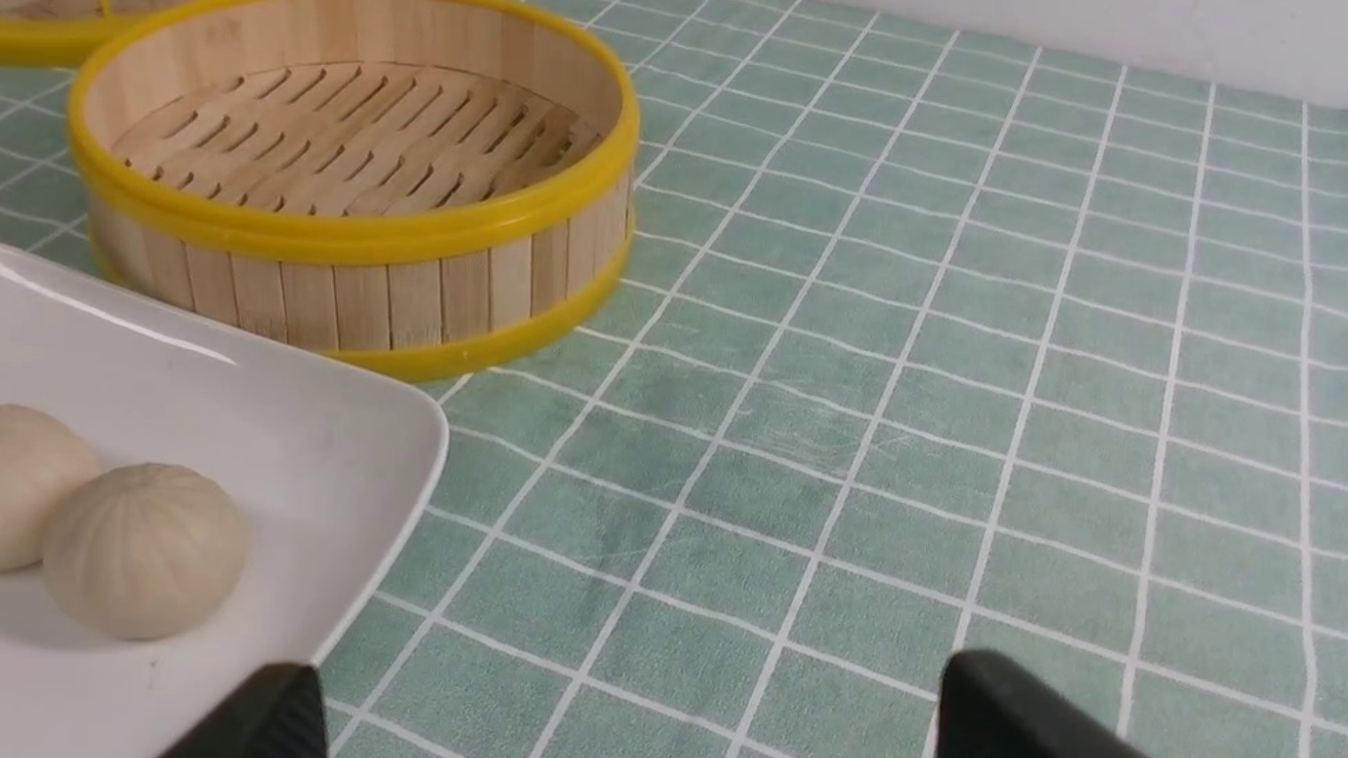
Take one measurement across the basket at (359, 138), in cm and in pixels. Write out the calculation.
Physical span ≈ 20.6 cm
Edge pixels: (76, 158), (631, 195)
Span in the image = √((631 - 76)² + (195 - 158)²) = 556 px
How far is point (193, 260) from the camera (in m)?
0.439
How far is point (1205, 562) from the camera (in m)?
0.408
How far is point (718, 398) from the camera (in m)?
0.465
